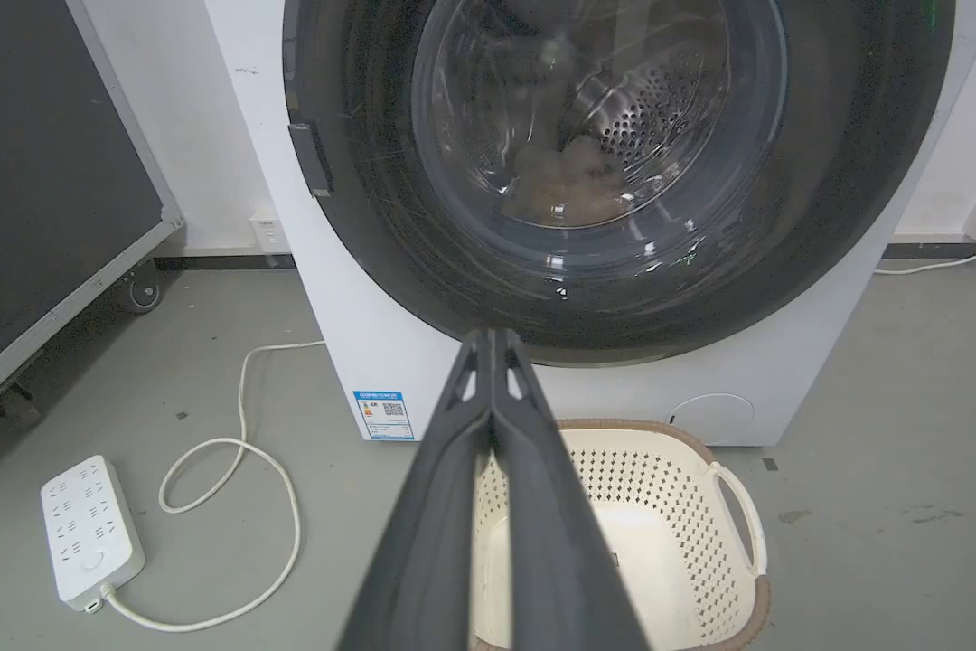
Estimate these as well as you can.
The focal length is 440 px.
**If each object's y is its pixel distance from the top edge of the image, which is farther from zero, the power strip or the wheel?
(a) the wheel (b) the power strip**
(b)

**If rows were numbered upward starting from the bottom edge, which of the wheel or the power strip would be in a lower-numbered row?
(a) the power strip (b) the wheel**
(a)

